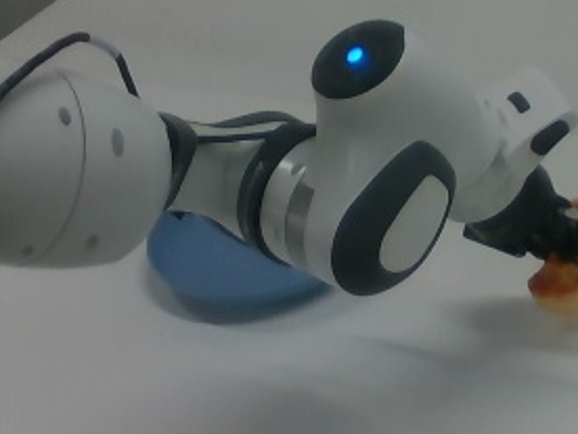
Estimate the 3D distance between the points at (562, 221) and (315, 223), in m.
0.24
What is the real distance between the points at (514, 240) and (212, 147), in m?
0.25
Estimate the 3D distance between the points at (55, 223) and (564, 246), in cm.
49.8
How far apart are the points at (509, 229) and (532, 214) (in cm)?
2.1
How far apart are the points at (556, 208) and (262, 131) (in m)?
0.24
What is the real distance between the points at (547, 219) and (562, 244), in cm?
5.1
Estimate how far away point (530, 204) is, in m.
0.96
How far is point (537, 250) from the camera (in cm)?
105.9
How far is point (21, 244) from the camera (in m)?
0.64
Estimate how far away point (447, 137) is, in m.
0.86
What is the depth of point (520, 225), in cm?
97.1
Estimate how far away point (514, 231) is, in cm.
97.5
